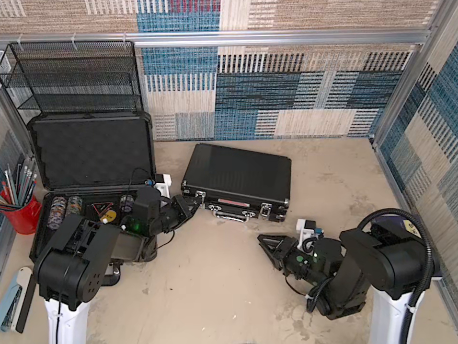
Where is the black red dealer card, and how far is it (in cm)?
(100, 208), 104.4 cm
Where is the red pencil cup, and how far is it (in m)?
(25, 218), 0.947 m
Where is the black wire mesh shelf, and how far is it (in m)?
(48, 78), 1.069 m
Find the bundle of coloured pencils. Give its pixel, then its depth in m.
(13, 193), 0.977 m
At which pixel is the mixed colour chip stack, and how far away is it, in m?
(55, 213), 1.005 m
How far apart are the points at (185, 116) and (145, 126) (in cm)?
26.7
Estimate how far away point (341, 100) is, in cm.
115.9
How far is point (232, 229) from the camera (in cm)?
102.3
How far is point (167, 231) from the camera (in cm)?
89.9
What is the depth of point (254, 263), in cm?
95.0
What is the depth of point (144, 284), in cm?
92.2
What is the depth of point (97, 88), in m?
1.106
